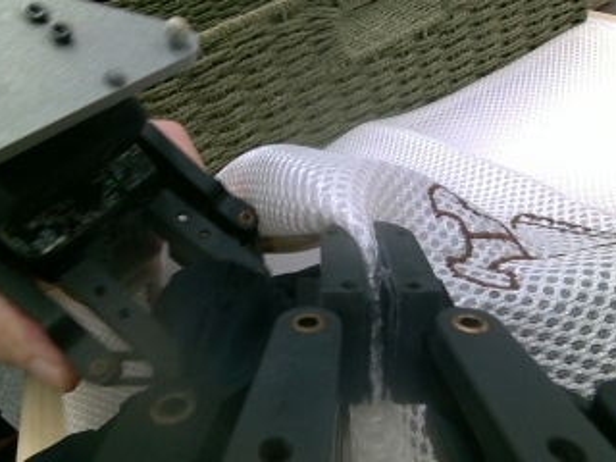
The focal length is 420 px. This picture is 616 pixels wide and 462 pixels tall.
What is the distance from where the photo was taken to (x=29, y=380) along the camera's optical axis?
0.920ft

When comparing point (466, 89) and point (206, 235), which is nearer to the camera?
point (206, 235)

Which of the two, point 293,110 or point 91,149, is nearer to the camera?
point 91,149

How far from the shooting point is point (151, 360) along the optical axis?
0.122 metres

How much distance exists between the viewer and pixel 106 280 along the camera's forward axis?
5.17 inches

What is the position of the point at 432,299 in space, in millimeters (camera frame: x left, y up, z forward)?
(-23, -13, 77)

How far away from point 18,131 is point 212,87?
0.184m

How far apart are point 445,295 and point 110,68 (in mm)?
85

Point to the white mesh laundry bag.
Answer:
(536, 193)

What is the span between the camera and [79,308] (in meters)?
0.130

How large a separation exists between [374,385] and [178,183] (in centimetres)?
10.7

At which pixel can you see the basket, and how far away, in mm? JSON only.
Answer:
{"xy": [353, 58], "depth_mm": 281}

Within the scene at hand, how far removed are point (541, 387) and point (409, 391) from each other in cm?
2.9

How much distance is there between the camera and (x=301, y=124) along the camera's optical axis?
0.291m

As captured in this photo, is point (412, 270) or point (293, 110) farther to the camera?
point (293, 110)

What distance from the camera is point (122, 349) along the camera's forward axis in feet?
0.427

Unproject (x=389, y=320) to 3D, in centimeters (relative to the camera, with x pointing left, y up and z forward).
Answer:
(-1.6, -1.8, 8.1)

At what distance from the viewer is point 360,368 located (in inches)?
3.10

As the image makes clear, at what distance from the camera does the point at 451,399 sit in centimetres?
6.4
